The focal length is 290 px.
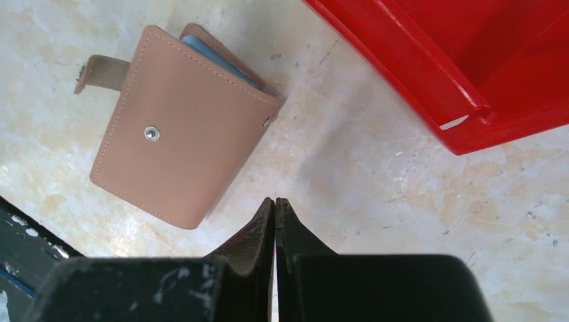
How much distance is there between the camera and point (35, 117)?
0.219 m

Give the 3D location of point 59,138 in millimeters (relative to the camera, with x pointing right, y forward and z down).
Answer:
(-172, 219, -19)

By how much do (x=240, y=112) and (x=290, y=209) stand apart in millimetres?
64

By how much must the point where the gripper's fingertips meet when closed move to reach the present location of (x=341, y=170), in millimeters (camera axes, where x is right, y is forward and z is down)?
(38, 26, -16)

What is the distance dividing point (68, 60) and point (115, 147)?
0.089 metres

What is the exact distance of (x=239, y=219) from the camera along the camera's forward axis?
7.86 inches

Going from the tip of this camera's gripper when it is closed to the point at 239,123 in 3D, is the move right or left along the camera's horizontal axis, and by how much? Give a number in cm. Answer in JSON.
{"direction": "left", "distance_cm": 2.1}

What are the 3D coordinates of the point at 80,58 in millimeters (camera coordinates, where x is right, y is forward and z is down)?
(-141, 198, -72)

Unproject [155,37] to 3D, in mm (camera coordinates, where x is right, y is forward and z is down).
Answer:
(-65, 144, -63)

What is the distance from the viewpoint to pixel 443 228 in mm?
169

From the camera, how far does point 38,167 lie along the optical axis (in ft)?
0.758

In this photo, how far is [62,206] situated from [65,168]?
1.37 inches

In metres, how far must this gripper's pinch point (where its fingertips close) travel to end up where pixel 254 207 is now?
0.049

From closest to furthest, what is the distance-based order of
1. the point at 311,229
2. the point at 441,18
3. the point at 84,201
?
the point at 441,18
the point at 311,229
the point at 84,201

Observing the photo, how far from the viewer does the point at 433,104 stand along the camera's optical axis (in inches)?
4.83

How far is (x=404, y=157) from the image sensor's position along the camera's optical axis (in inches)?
6.50

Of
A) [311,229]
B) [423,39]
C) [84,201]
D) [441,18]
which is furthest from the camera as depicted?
[84,201]

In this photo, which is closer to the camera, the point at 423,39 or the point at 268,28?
the point at 423,39

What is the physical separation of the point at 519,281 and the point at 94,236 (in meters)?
0.300

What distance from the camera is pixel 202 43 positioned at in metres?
0.173

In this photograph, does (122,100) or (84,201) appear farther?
(84,201)

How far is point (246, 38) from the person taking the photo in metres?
0.169

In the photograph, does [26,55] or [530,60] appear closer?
[530,60]

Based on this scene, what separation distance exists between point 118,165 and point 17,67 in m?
0.129

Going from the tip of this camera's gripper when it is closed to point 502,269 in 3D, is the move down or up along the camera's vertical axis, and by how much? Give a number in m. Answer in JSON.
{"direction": "down", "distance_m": 0.042}

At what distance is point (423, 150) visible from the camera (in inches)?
6.36
